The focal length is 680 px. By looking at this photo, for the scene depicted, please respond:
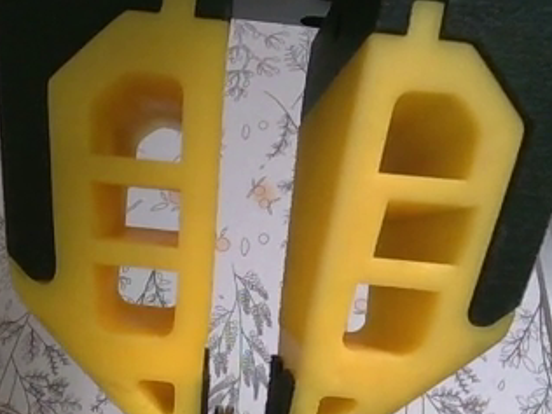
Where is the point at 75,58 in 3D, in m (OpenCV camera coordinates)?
(-0.023, -0.017, 0.076)

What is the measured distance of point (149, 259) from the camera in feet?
0.27

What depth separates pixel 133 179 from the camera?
8.0cm

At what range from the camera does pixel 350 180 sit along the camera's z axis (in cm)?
8.1

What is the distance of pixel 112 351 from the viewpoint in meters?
0.09

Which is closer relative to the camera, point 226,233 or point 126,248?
point 126,248

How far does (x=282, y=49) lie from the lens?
45.3cm

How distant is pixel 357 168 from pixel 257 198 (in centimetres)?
31.0

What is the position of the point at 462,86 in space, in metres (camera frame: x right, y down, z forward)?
(0.020, -0.013, 0.080)

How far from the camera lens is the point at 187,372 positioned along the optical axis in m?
0.09

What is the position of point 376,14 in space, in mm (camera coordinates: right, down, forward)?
(11, -21, 76)

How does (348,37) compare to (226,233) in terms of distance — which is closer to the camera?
(348,37)

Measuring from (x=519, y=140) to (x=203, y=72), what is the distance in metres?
0.04

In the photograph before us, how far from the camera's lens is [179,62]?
7.7cm

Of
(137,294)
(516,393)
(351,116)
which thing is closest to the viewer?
(351,116)

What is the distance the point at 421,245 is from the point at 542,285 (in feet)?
0.98

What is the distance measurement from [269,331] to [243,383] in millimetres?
31

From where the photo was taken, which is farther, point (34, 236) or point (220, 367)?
point (220, 367)

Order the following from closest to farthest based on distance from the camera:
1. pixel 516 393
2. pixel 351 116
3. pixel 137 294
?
1. pixel 351 116
2. pixel 516 393
3. pixel 137 294

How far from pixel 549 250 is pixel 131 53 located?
1.112 ft

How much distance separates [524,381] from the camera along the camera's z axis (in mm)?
332

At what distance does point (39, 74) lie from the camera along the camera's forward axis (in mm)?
76

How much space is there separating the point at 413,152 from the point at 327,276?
21 mm
